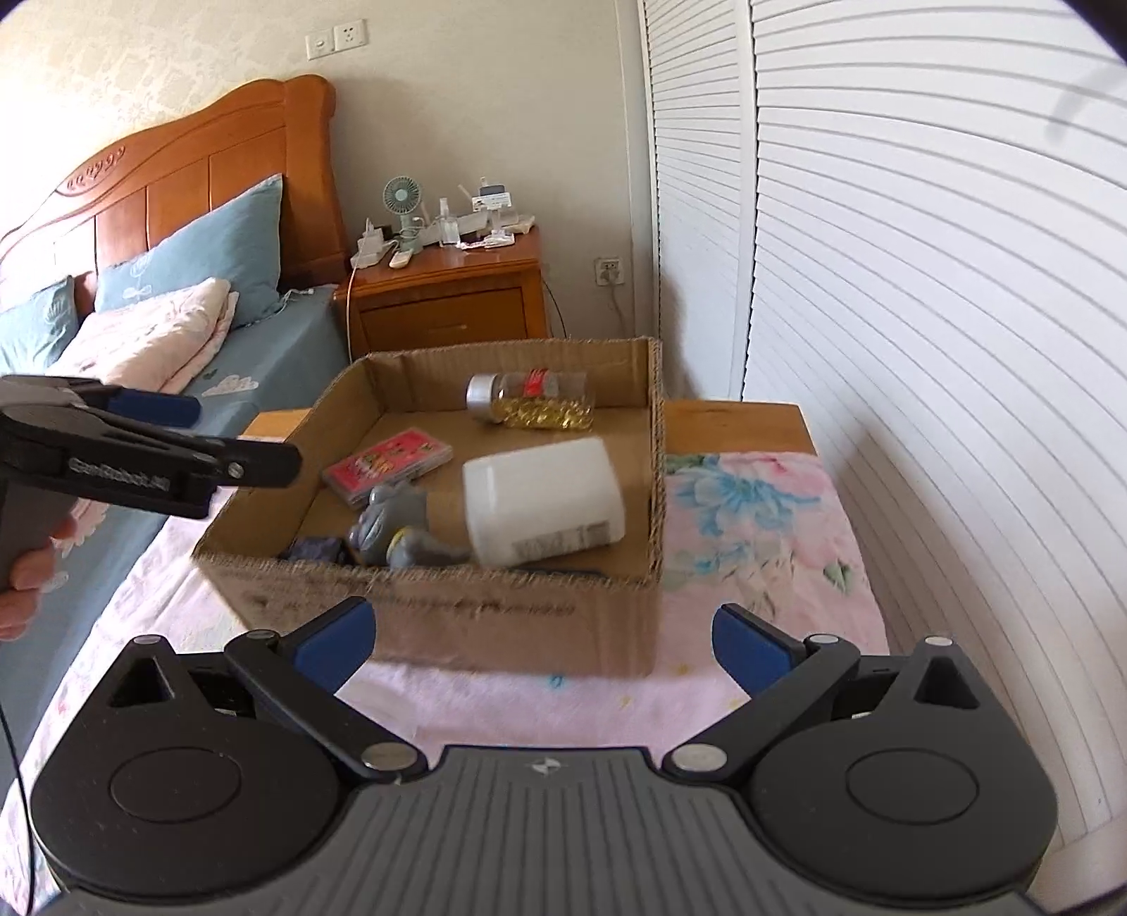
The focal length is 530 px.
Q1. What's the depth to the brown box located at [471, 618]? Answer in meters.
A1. 0.233 meters

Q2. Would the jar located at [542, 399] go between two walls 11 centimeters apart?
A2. yes

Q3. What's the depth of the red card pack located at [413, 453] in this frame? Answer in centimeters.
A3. 38.6 centimeters

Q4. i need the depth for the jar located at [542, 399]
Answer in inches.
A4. 15.5 inches

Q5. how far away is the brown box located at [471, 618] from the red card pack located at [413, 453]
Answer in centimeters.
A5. 18.7 centimeters

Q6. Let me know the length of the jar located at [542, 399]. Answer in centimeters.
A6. 9.8 centimeters

